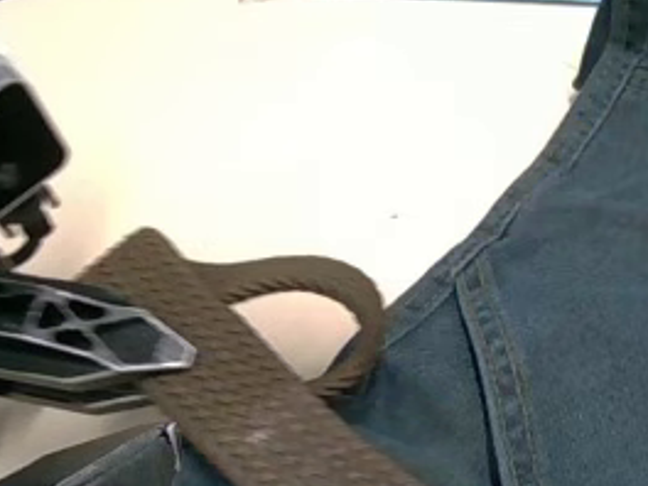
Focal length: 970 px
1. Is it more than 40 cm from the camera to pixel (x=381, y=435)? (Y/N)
N
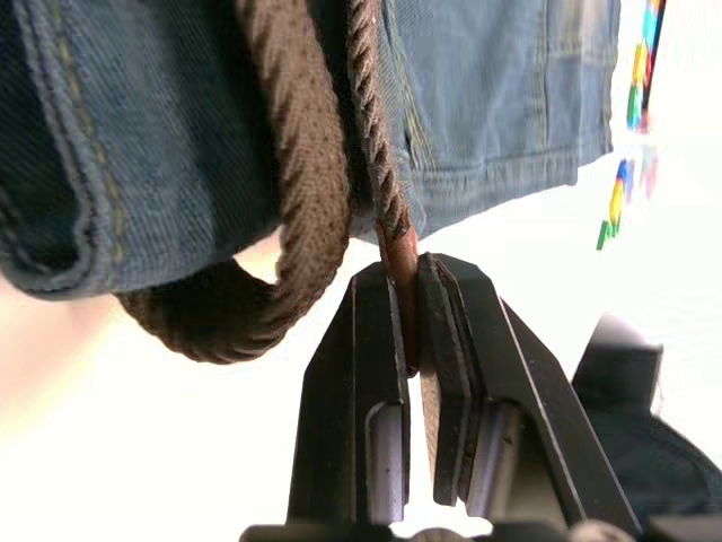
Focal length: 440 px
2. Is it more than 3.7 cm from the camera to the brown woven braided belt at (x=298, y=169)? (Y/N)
Y
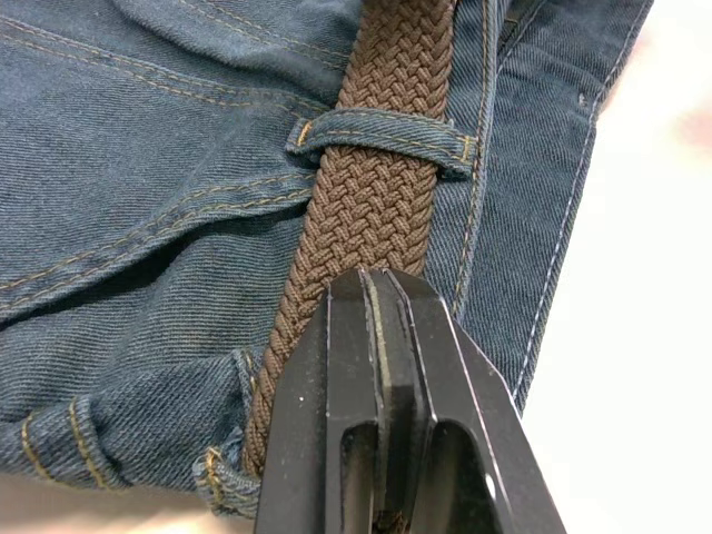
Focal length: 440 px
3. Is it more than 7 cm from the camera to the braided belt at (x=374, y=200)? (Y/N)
Y
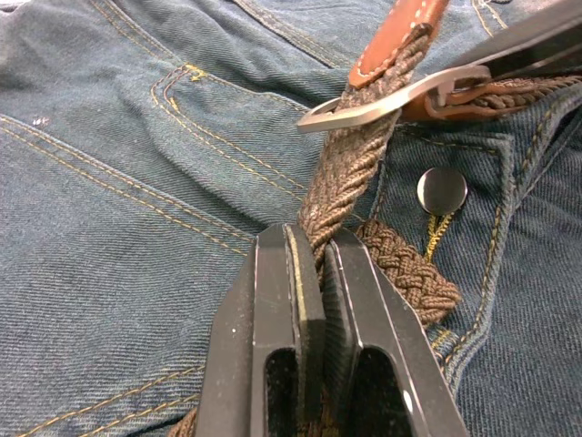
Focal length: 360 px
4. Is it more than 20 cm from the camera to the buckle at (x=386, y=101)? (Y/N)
N
